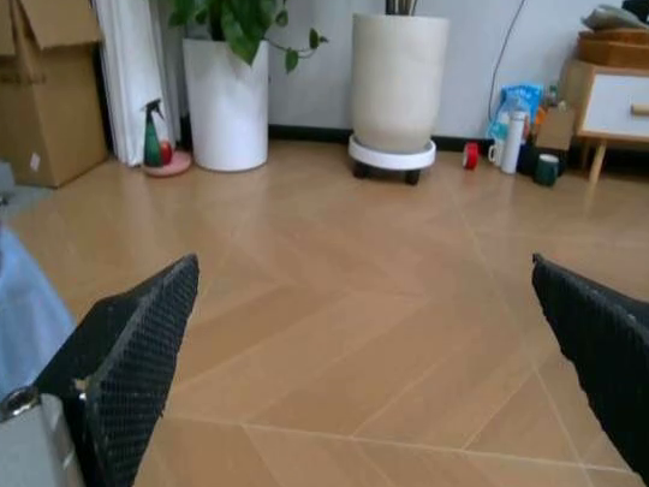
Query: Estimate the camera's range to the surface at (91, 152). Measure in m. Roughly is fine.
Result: 1.7 metres
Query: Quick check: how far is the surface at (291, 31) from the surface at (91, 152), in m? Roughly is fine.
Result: 1.1 metres
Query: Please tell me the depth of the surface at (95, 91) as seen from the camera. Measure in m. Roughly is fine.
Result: 1.7 metres
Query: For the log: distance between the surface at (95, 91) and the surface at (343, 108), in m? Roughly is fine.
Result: 1.2 metres
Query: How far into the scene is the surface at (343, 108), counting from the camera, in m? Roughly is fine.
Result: 2.2 metres
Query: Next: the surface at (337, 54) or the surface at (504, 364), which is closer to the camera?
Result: the surface at (504, 364)
